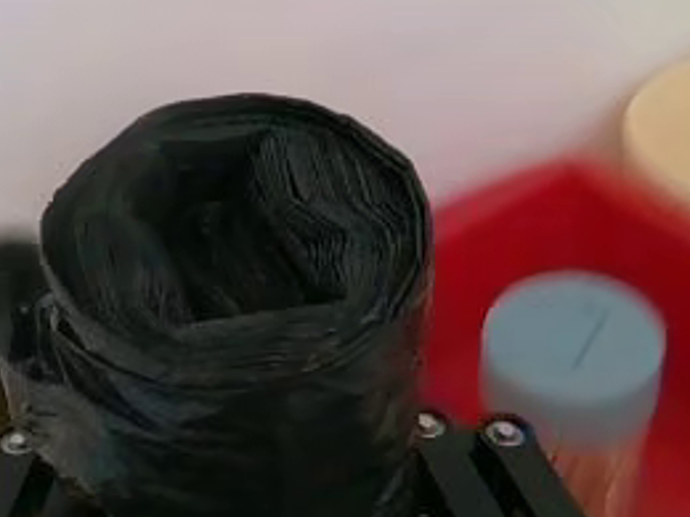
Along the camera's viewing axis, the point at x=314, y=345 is 10.9cm out.
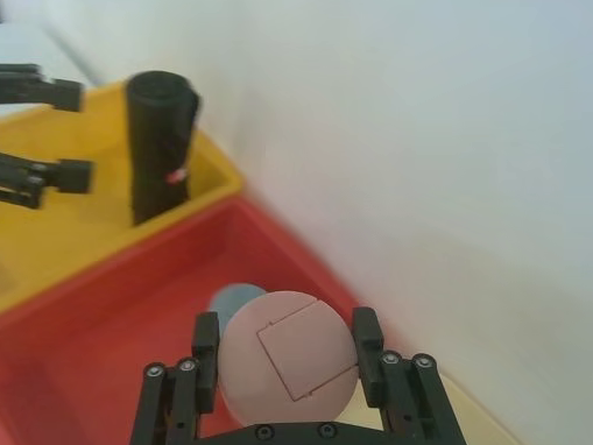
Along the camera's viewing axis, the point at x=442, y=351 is 32.9cm out.
